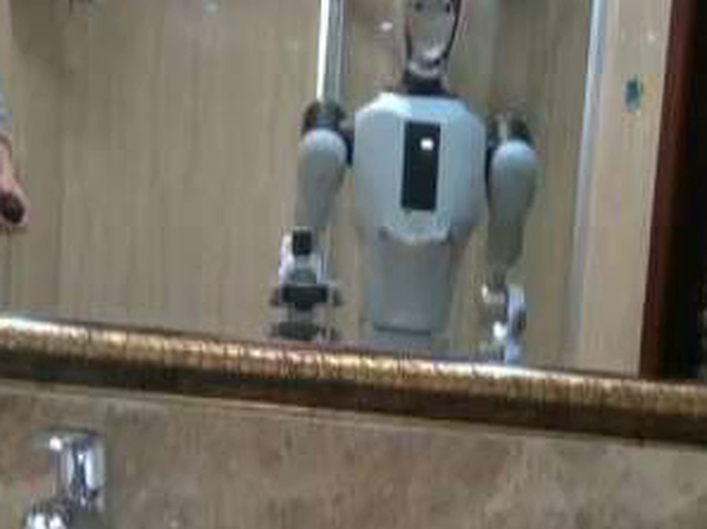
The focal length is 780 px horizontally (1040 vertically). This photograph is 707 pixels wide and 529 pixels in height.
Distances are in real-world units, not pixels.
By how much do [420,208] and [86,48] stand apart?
276.0 centimetres

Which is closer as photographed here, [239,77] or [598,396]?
[598,396]

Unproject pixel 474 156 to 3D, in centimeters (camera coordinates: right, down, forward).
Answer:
(12.5, -8.3, 82.6)

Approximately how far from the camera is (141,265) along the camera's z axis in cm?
324.3

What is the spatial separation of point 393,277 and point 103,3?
277.1 centimetres

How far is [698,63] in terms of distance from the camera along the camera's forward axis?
203.0 cm

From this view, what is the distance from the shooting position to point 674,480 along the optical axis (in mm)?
832

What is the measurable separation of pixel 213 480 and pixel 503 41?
220.8 cm

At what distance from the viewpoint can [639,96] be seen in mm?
2310

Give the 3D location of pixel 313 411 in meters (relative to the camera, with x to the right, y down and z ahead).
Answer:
(-0.043, 0.116, 0.806)

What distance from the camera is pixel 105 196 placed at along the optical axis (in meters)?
3.226

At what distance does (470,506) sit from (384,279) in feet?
0.668

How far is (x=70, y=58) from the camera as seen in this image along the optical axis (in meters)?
3.221

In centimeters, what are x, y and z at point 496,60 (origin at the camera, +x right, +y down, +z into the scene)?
(49.2, -52.4, 278.4)

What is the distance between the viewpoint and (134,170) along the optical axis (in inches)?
127.91

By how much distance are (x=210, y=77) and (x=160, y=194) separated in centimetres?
42.3

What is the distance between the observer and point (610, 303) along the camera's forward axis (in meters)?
2.366

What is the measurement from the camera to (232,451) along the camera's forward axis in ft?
2.620

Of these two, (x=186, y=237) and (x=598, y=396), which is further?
(x=186, y=237)

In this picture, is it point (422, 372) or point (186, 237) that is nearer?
point (422, 372)

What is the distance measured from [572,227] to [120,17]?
1925mm
